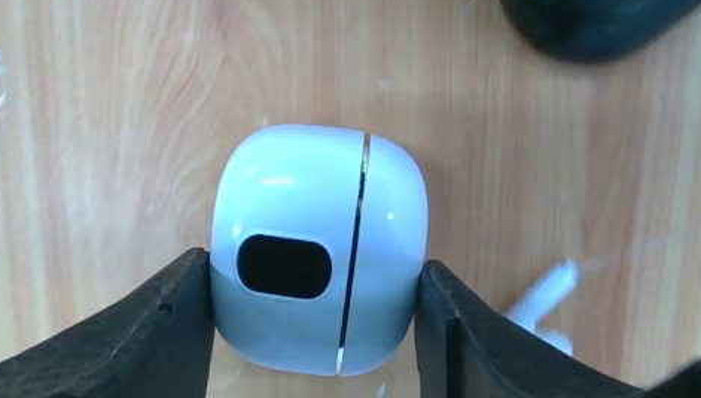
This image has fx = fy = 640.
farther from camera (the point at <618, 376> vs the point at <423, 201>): The point at <618, 376>
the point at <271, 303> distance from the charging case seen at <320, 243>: 0.6 in
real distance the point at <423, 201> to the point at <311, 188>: 0.9 in
